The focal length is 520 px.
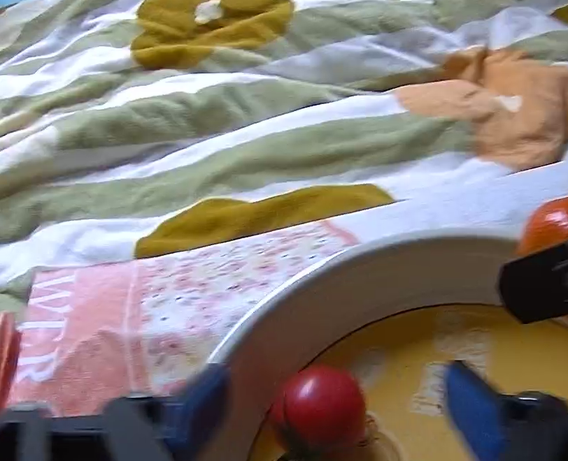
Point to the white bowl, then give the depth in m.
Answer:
(343, 274), 0.190 m

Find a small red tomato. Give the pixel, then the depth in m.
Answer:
(320, 408), 0.153 m

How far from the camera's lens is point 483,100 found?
1.965 ft

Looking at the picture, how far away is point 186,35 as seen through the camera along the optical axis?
764 mm

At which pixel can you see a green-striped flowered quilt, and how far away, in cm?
[217,107], 64.1 cm

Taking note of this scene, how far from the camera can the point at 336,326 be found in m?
0.19

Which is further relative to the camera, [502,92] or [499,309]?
[502,92]

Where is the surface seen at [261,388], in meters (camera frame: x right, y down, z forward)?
(-0.008, 0.054, 0.175)

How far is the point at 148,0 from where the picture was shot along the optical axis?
2.688ft

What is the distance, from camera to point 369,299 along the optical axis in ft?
0.64

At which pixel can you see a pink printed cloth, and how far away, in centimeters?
(147, 309), 23.4 centimeters

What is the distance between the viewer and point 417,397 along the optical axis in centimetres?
17.9

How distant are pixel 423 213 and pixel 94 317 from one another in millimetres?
173

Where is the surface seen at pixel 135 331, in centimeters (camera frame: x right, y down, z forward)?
(-6.6, 4.4, 22.1)

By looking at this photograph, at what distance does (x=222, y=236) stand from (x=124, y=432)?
421 mm

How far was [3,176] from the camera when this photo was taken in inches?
23.33

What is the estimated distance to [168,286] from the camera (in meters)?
0.25

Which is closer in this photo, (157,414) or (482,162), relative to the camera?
(157,414)

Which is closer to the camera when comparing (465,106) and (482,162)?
(482,162)

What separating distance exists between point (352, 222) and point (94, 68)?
0.62 meters

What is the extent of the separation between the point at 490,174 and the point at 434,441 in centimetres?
40.7
